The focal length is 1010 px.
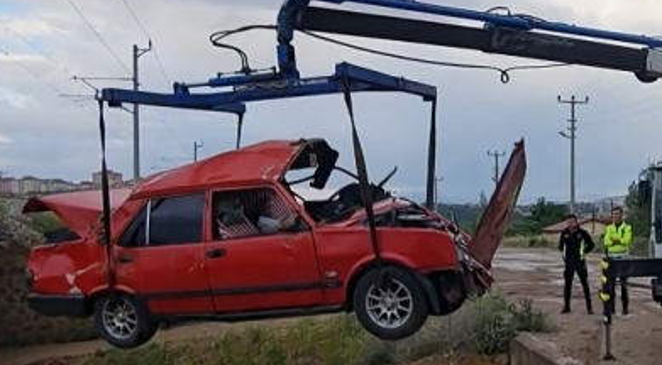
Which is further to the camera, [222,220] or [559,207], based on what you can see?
[559,207]

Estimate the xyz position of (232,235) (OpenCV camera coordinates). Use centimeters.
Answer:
(-94, 51, 971)

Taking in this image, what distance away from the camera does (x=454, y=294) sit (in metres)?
9.20

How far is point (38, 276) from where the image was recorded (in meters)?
10.6

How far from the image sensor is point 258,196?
32.0 ft

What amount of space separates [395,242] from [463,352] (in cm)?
700

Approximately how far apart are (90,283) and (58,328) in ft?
62.9

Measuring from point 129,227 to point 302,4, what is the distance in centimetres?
291

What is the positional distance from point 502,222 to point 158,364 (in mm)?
14028

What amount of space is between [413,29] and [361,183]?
3.12 m

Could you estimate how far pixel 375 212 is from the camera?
9.51m

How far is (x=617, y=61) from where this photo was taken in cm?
1227

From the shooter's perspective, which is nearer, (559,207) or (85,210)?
(85,210)

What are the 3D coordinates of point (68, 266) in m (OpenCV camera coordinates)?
(-2.64, 0.85, 10.34)

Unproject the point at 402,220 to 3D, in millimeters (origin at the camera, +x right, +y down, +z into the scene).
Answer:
(680, 364, 9581)

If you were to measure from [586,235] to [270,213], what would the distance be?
7282mm

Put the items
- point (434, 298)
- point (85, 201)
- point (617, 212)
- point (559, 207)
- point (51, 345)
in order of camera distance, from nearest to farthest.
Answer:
point (434, 298) → point (85, 201) → point (617, 212) → point (51, 345) → point (559, 207)

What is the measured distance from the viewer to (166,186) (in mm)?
9993

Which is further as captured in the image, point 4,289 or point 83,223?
point 4,289

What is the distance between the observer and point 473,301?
15.8 meters

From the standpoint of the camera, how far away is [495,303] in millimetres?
15723

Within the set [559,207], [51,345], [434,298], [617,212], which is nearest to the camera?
[434,298]

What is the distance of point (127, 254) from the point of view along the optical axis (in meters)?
10.1
